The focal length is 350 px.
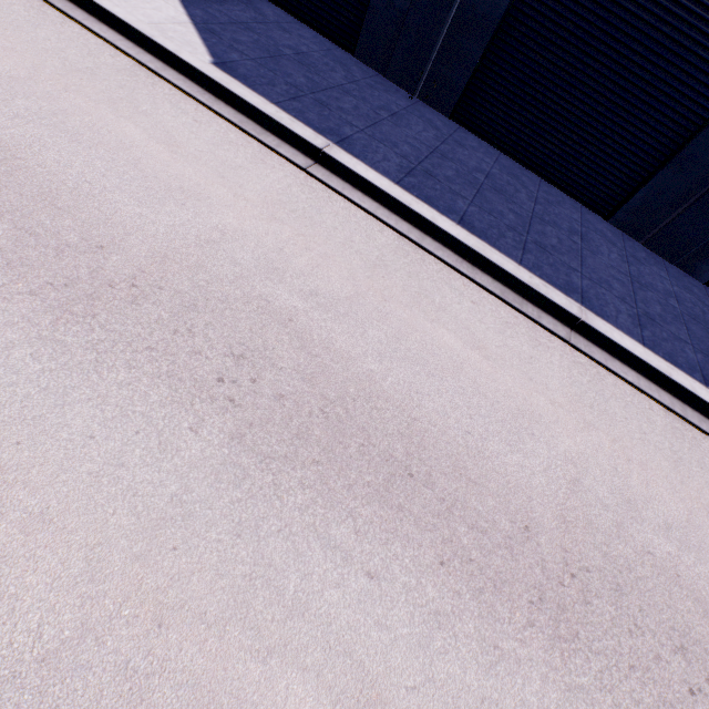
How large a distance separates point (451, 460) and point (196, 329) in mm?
2816

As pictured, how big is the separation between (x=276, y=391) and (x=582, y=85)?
10.1 metres

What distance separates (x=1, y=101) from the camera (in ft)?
13.5

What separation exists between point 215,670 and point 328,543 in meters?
0.98

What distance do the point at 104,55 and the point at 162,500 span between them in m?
6.84

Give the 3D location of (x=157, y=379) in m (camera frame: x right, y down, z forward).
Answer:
(-1.65, 0.21, 2.97)

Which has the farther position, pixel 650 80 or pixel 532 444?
pixel 650 80

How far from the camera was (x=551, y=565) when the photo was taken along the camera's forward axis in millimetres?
3330

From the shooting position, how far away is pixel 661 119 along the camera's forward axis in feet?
26.2

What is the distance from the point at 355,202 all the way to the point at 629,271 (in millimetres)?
6394

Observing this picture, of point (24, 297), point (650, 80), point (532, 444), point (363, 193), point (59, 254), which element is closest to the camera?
point (24, 297)

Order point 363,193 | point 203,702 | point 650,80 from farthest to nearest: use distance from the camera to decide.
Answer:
point 650,80, point 363,193, point 203,702

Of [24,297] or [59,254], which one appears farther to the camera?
[59,254]

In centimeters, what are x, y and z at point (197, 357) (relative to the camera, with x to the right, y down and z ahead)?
(-142, 3, 322)

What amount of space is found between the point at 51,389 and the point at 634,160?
11.9 meters

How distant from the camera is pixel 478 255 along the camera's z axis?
18.8 feet

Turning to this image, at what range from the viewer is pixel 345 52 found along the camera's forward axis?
9227 mm

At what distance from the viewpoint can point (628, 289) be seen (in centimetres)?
714

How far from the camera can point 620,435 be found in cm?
482

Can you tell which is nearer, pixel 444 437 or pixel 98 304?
pixel 98 304

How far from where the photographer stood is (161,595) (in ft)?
7.29

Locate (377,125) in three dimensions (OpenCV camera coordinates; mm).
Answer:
(461, -4643, 7195)

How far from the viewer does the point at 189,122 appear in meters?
5.30
